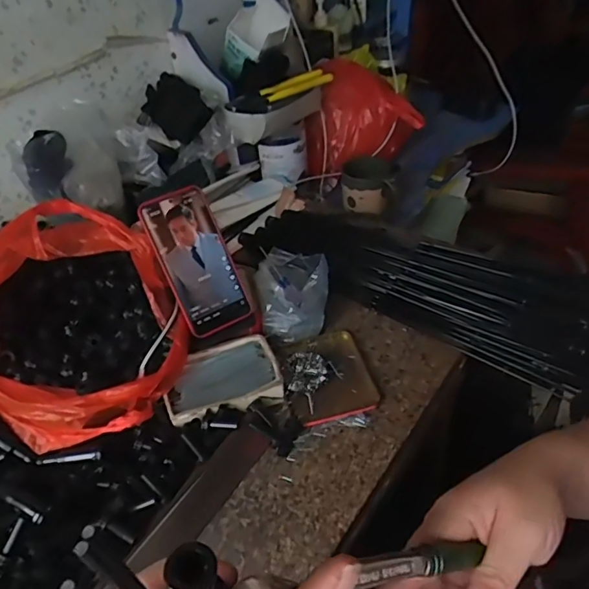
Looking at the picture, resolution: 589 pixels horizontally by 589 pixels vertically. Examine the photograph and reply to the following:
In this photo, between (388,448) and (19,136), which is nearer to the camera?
(388,448)

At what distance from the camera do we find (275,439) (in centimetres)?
52.7

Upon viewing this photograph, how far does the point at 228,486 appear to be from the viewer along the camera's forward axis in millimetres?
498

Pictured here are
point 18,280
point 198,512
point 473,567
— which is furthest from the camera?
point 18,280

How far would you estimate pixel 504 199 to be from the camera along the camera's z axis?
1.50m

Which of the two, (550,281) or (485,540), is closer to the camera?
(485,540)

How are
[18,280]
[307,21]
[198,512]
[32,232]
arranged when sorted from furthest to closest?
[307,21]
[18,280]
[32,232]
[198,512]

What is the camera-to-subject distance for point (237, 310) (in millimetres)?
591

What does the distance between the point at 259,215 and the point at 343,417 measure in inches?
16.92

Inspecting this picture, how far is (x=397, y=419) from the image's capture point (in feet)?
1.78

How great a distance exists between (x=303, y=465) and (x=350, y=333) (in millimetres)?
192

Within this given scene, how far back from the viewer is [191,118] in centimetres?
84.8

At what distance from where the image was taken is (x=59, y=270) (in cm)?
62.7

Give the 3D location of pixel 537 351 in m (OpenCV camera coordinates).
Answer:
(0.280, 0.065, 0.577)

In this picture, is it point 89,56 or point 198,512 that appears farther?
point 89,56

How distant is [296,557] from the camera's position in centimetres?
44.7

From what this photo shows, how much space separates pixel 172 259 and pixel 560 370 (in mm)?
454

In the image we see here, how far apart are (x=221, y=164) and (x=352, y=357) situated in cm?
52.9

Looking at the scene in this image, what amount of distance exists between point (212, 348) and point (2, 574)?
0.940ft

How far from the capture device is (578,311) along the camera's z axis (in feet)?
1.95

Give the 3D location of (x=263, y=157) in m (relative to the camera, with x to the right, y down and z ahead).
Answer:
(-0.058, -0.255, 0.931)

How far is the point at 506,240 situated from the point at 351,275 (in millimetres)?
1115

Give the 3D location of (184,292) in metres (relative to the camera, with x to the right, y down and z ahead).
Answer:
(-0.125, -0.002, 0.567)
